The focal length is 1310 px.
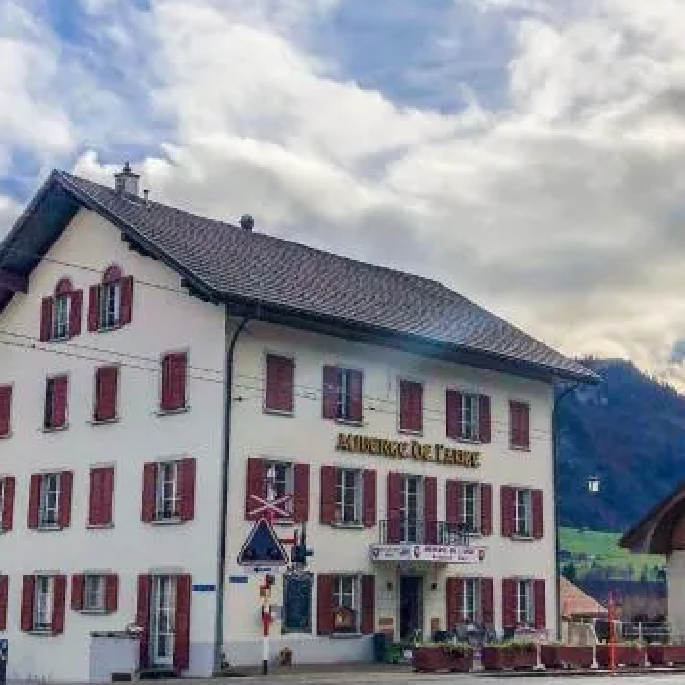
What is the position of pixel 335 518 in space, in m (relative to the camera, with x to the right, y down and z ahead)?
(-0.18, 4.72, 35.02)

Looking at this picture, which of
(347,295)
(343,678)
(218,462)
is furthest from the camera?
(347,295)

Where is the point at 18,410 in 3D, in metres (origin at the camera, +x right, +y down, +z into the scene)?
(-9.78, 2.06, 39.58)

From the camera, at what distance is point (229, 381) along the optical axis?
3295cm

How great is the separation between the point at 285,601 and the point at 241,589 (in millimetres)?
1493

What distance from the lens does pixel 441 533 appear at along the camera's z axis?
3772cm

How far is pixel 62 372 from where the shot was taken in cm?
3822

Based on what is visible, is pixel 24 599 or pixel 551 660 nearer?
pixel 551 660

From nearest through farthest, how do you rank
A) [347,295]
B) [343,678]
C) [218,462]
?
[343,678] → [218,462] → [347,295]

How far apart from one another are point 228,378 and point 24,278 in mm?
10721

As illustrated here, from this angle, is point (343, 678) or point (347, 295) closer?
point (343, 678)

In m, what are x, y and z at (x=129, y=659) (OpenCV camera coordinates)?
(-5.04, 7.50, 30.91)

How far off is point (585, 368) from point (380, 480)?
10239mm

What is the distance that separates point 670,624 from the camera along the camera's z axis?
58.4m

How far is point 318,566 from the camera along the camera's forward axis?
34308mm

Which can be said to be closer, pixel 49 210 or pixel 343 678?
pixel 343 678

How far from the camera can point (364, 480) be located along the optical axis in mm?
36068

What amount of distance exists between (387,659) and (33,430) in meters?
12.6

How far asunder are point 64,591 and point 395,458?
993cm

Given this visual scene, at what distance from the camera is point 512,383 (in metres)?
41.6

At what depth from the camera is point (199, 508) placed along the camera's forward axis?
32627 mm

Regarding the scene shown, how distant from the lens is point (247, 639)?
31.9 m

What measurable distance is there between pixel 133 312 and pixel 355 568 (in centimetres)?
925
